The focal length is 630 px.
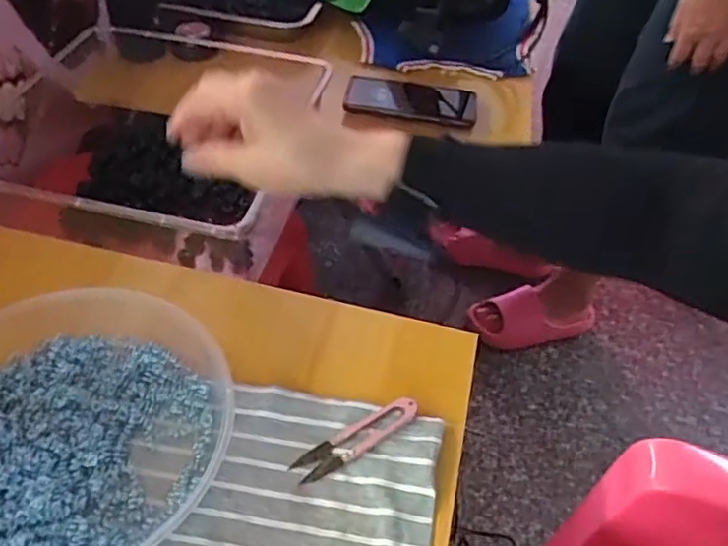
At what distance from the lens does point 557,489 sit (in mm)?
1031

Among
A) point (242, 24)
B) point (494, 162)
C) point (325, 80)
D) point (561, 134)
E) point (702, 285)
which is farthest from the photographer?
point (561, 134)

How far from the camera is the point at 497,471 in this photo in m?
1.050

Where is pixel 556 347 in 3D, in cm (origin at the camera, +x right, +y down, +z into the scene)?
(36.7, 14.5, 123.3)

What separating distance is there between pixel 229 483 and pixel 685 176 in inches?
13.87

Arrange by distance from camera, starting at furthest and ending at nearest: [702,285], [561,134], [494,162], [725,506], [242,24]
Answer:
[561,134] > [242,24] > [725,506] > [494,162] > [702,285]

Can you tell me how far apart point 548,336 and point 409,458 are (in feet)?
2.793

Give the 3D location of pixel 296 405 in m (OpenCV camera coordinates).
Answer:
(-0.051, 0.100, 0.469)

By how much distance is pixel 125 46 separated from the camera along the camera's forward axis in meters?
0.878

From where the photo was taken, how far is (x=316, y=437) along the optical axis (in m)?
0.456

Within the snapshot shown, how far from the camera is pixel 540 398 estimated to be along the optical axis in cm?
116.1

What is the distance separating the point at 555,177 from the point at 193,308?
30.3 cm

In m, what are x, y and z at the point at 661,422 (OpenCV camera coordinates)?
(0.522, 0.265, 1.136)

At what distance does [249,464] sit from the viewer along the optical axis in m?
0.435

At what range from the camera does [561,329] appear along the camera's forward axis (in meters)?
1.229

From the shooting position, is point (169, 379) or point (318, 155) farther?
point (169, 379)

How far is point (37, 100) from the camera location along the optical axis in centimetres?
82.6

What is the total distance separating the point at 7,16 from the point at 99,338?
0.490 meters

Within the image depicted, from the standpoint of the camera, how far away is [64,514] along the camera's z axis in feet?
1.256

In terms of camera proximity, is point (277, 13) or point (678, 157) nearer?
point (678, 157)

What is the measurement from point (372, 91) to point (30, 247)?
49.4cm

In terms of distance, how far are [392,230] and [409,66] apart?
52.7 cm

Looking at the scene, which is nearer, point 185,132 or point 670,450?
point 185,132
